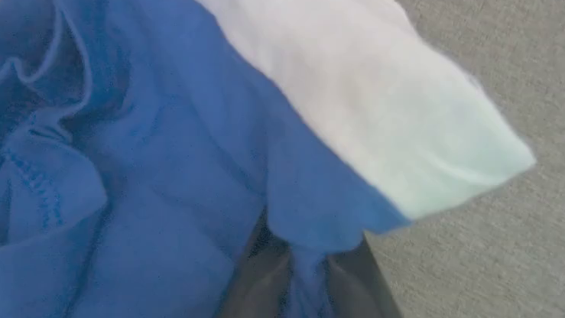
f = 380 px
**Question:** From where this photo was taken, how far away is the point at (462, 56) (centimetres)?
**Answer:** 15.6 centimetres

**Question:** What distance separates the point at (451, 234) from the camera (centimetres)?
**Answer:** 14.9 centimetres

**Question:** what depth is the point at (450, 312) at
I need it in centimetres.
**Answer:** 14.6 centimetres

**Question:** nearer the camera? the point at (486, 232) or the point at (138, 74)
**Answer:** The point at (138, 74)

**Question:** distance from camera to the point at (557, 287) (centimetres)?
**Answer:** 14.5 centimetres

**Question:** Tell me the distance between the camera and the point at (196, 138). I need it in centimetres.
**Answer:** 12.6 centimetres

